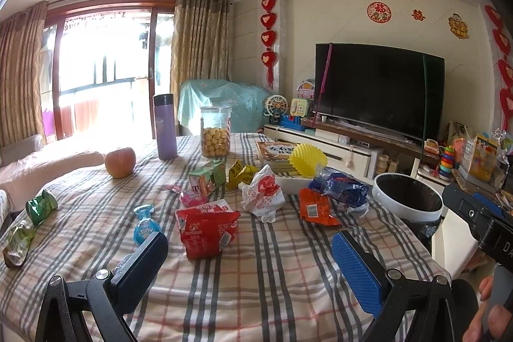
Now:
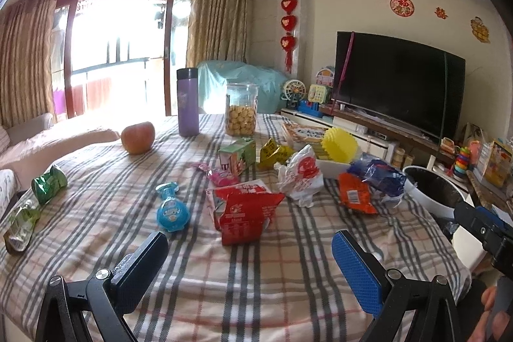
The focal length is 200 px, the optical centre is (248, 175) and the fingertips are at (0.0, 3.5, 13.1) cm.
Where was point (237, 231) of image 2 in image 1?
[197, 246]
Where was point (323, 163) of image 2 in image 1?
[285, 180]
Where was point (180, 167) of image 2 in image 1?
[156, 190]
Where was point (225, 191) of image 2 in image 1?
[187, 211]
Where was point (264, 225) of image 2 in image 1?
[221, 240]
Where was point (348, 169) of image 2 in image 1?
[310, 184]
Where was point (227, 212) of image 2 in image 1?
[186, 230]
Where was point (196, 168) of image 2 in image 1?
[170, 190]
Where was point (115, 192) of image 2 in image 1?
[99, 214]
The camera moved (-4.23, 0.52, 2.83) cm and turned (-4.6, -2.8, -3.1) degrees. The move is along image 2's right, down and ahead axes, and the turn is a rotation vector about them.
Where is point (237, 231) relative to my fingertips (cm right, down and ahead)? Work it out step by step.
Same point in image 1: (197, 246)
Lens distortion: too large to triangulate
Estimated depth: about 20.2 cm
Right of the camera = (x - centre x) * depth / focal length = (237 - 248) * 20.2 / 200 = -1.1 cm
Down from the camera = (y - centre y) * depth / focal length = (231 - 175) * 20.2 / 200 = 5.7 cm
Offset = (right, down, depth) - fingertips = (-1.1, 5.7, 20.2) - (0.0, 3.5, 13.1) = (-1.1, 2.2, 7.1) cm
Would the fingertips close on that exact spot? no
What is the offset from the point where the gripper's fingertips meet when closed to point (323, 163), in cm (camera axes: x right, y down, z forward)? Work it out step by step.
Same point in image 1: (285, 180)
Lens distortion: too large to triangulate
Estimated depth: about 32.0 cm
Right of the camera: about 12.7 cm
Down from the camera: about -2.0 cm
Offset = (right, down, depth) - fingertips = (12.7, -2.0, 32.0) - (0.0, 3.5, 13.1) = (12.7, -5.5, 18.9) cm
Would the fingertips close on that exact spot? no
